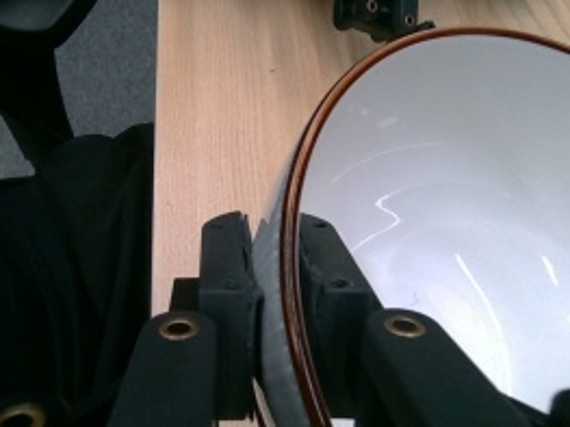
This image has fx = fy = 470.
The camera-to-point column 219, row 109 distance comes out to 25 cm.
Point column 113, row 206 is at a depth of 28 cm.
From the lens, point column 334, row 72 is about 26 cm away.
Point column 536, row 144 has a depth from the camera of 15 cm.
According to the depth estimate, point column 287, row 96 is 26 cm from the camera.
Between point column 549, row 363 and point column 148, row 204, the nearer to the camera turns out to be point column 549, row 363.
